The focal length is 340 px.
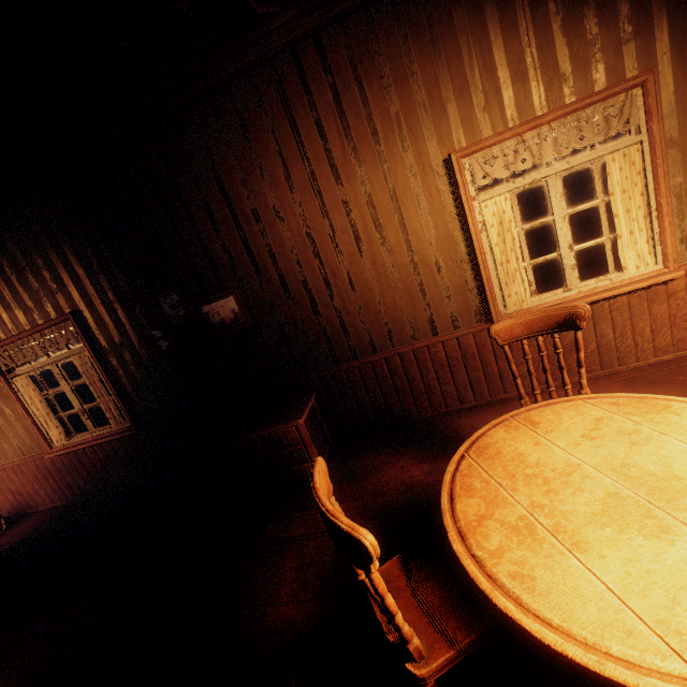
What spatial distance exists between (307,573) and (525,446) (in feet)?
5.87

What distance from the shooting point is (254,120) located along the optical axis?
3188 mm

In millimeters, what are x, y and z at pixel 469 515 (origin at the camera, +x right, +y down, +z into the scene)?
(540, 737, 1470)

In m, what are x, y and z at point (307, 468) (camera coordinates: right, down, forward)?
(-0.36, 1.26, 3.45)

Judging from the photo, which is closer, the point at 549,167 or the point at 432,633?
the point at 432,633

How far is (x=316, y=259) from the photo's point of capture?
11.5ft

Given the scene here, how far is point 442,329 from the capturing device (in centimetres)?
354

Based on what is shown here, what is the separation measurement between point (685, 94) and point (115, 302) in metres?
5.68

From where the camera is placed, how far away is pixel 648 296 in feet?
10.3

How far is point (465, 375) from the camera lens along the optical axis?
3.62 metres

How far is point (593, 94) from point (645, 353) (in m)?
2.33

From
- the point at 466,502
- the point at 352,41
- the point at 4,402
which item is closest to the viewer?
the point at 466,502

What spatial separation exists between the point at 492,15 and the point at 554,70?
66 centimetres

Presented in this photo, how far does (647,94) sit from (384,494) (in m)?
3.81

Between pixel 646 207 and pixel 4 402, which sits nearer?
pixel 646 207

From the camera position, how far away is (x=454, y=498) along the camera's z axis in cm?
158

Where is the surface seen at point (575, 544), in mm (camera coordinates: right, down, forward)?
(815, 706, 1204)

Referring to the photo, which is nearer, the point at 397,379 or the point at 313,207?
the point at 313,207

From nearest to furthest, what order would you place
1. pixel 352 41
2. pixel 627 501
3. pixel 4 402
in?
pixel 627 501 → pixel 352 41 → pixel 4 402

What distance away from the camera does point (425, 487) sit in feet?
9.32

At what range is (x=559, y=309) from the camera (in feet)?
7.20

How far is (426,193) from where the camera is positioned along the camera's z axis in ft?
10.4

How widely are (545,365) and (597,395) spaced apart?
0.45 m
